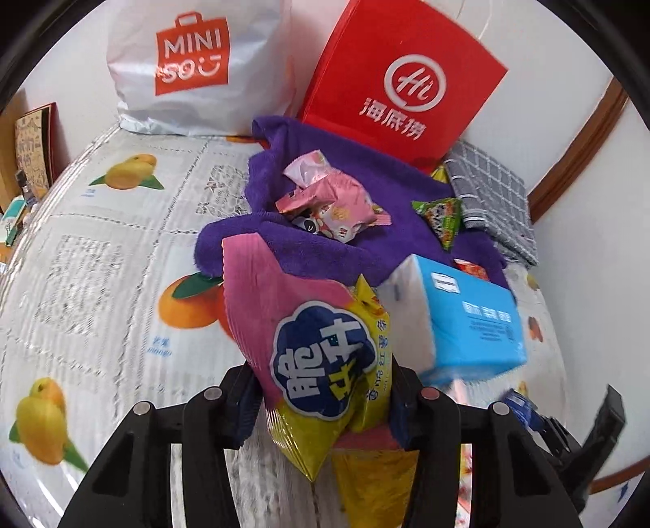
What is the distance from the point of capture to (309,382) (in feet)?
0.245

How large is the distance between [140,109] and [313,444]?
1.200ft

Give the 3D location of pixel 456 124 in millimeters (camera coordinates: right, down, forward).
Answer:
(199, -230, 271)

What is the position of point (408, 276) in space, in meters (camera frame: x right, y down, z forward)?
(0.066, -0.004, 0.178)

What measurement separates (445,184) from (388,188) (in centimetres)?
11.5

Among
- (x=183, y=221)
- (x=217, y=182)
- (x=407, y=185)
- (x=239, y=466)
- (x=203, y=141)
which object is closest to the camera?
(x=239, y=466)

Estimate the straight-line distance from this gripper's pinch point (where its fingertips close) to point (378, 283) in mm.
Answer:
102

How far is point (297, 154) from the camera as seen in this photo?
28.0 cm

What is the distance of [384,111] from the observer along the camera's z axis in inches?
10.49

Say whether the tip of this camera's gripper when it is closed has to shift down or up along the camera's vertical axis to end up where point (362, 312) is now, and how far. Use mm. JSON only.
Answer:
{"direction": "up", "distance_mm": 24}

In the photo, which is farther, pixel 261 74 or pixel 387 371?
pixel 261 74

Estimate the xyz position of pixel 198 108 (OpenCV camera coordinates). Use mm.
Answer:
(-142, -201, 212)

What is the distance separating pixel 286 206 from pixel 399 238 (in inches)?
5.68

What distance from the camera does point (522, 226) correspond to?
0.438m

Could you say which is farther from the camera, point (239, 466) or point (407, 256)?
point (407, 256)

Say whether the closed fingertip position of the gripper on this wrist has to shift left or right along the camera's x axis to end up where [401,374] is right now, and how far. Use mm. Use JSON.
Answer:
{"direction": "right", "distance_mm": 32}

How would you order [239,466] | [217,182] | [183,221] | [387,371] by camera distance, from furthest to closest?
[217,182] > [183,221] > [239,466] > [387,371]

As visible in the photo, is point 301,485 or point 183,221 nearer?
point 301,485

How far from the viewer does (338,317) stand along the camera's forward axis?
77mm

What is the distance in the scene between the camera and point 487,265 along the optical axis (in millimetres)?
304

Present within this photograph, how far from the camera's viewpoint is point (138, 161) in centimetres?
19.4

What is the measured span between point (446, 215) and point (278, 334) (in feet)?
0.912

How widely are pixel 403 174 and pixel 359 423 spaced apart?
1.141 ft

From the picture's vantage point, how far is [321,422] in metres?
0.075

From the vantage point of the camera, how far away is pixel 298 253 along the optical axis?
0.177 meters

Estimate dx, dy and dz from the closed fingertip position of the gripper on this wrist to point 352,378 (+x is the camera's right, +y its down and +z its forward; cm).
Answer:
(1.0, -0.4, -5.5)

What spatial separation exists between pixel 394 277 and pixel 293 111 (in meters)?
0.283
